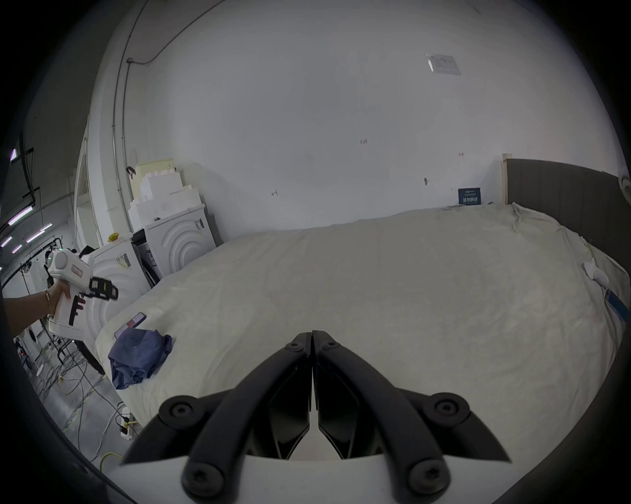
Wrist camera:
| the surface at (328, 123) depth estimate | 94.4 centimeters. |
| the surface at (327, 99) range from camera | 87.7 centimeters. |
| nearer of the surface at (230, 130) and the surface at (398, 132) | The surface at (398, 132). |
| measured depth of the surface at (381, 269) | 49.8 centimeters. |
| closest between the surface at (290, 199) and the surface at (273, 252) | The surface at (273, 252). |
